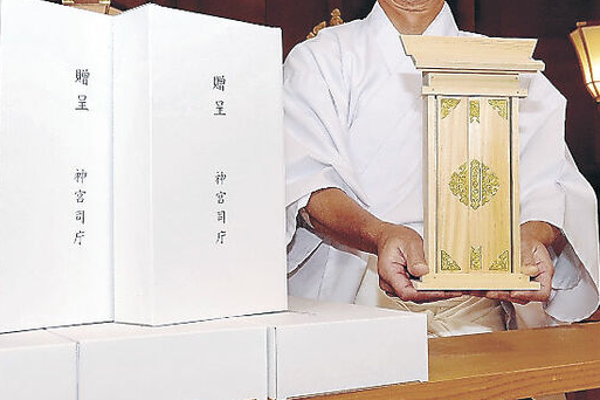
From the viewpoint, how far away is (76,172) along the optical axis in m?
1.02

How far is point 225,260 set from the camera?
105cm

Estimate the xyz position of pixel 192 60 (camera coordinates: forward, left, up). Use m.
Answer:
(1.03, 0.13, 0.16)

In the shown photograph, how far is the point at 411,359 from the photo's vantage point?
1.09m

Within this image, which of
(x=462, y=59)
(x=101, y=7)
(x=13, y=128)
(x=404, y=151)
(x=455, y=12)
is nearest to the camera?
(x=13, y=128)

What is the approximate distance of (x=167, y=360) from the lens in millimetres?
942

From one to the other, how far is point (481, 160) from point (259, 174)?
16.5 inches

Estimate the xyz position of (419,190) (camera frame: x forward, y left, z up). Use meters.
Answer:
(1.66, -0.23, 0.02)

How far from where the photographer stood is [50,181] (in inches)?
39.0

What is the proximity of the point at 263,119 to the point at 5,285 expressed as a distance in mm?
360

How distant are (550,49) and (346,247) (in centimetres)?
560

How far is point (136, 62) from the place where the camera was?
1014 millimetres

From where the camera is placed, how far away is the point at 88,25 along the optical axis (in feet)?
3.36

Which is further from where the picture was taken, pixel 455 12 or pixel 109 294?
pixel 455 12

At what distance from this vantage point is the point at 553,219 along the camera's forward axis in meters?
1.57

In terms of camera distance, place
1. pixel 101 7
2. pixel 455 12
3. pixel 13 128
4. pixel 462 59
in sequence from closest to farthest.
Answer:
pixel 13 128 → pixel 462 59 → pixel 101 7 → pixel 455 12

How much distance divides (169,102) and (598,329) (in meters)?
0.91

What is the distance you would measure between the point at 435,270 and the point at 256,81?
0.42 m

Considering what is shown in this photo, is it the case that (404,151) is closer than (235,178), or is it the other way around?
(235,178)

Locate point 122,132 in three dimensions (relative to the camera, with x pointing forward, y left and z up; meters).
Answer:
(1.03, 0.21, 0.08)

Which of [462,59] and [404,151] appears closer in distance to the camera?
[462,59]

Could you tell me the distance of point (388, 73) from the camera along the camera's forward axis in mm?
1729

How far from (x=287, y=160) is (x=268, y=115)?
1.45 feet
